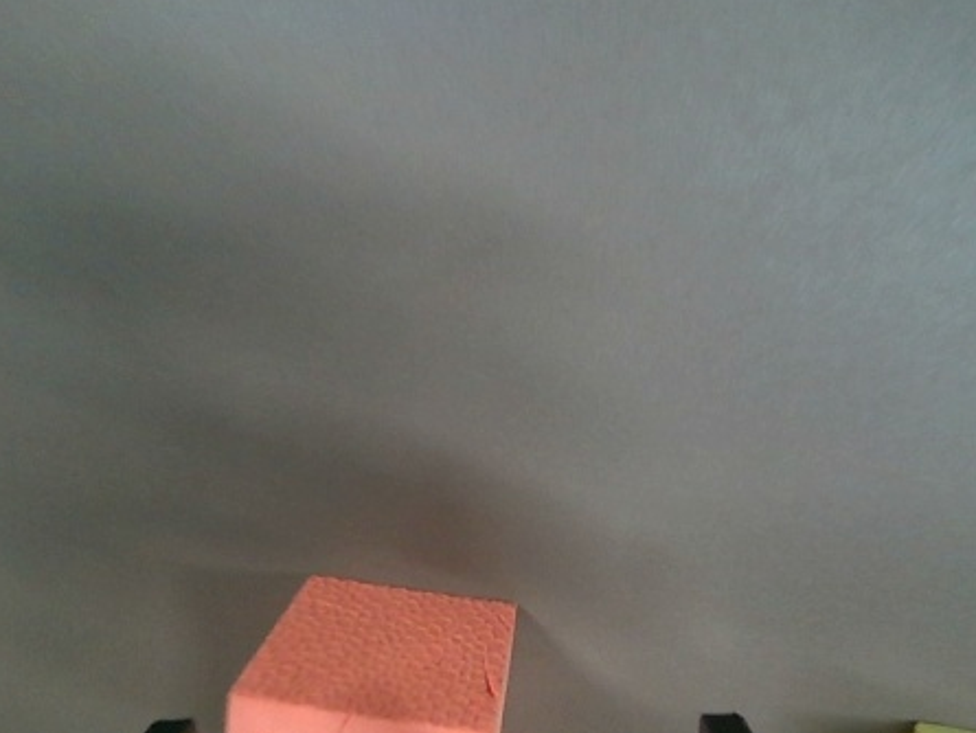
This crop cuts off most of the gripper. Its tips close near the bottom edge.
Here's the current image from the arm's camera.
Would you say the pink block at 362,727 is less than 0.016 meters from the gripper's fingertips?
No
